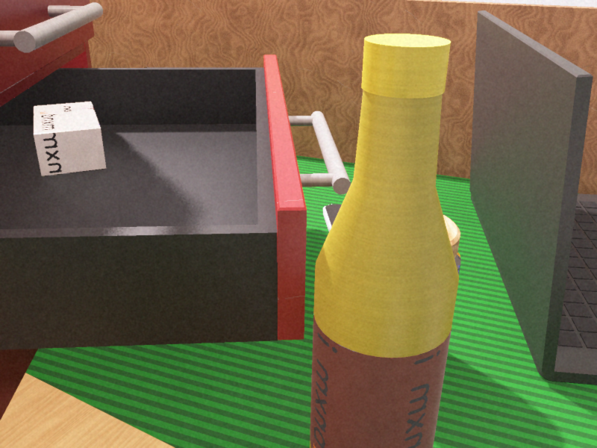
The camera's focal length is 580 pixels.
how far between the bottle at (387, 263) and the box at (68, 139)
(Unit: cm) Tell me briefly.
Around 30.8 centimetres, point to point.

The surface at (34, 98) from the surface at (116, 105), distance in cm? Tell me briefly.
About 7.5 centimetres, straight-line.

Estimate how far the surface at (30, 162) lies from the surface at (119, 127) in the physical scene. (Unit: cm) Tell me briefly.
Straight line: 10.8 centimetres.

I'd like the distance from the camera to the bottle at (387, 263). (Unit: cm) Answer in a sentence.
Its depth is about 21.6 centimetres.

